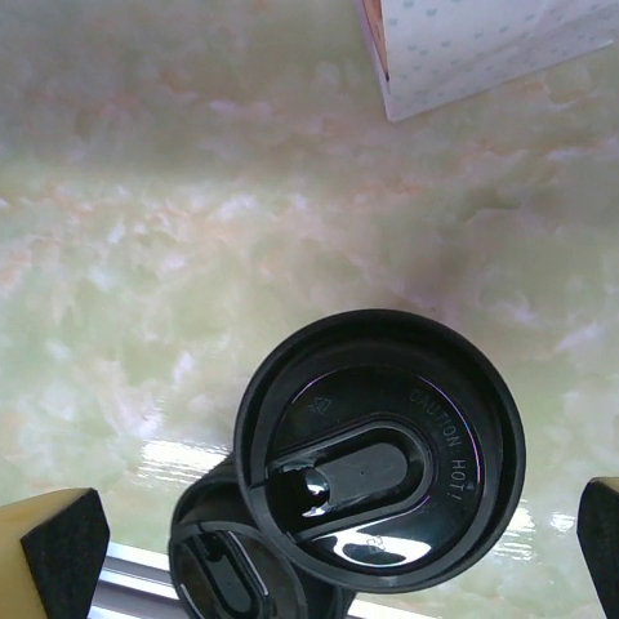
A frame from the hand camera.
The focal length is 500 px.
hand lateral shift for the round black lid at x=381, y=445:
Right by 0.5 inches
